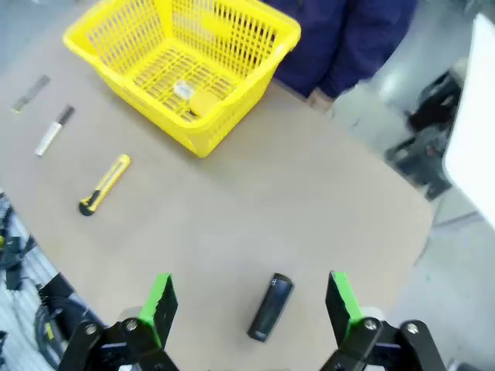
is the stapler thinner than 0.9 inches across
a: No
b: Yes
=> a: No
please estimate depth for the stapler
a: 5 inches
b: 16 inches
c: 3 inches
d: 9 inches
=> b: 16 inches
